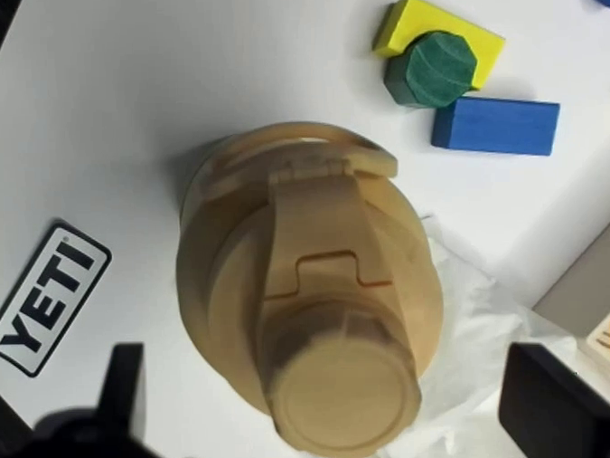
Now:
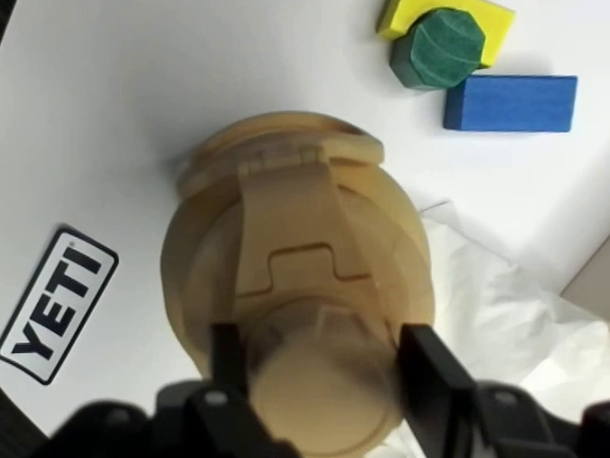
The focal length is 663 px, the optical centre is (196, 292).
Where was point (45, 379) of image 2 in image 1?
[32, 371]
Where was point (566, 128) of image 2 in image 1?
[546, 151]
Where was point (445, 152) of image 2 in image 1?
[433, 168]
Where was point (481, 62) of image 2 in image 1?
[471, 85]
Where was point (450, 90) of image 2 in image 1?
[440, 110]
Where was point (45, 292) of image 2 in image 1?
[36, 286]
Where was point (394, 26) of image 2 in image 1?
[391, 45]
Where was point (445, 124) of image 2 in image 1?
[433, 141]
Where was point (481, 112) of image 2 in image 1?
[468, 132]
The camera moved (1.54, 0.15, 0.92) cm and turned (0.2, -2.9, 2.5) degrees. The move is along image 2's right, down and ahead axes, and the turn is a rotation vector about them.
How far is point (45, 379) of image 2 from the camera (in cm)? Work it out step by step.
Match in image 1: (32, 371)
Lens distortion: small
Without the rotation = (32, 371) rotated by (-0.2, 2.9, -2.5) degrees = (71, 379)
Parallax in x = 71 - 45 = 26 px
Pixels from centre = 71 - 196 = -125 px
Depth = (focal length × move right - pixels from centre × move ahead) / parallax = (663 × 1.54 - (-125) × 0.92) / 26 = (1021.02 - (-115)) / 26 = 1136.02 / 26 = 43.7 cm
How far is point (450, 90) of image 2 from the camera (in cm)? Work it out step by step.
Match in image 1: (440, 110)
Lens distortion: small
Without the rotation = (440, 110) rotated by (-0.2, 2.9, -2.5) degrees = (470, 97)
Parallax in x = 470 - 450 = 20 px
Pixels from centre = 470 - 196 = 274 px
Depth = (focal length × move right - pixels from centre × move ahead) / parallax = (663 × 1.54 - 274 × 0.92) / 20 = (1021.02 - 252.08) / 20 = 768.94 / 20 = 38.4 cm
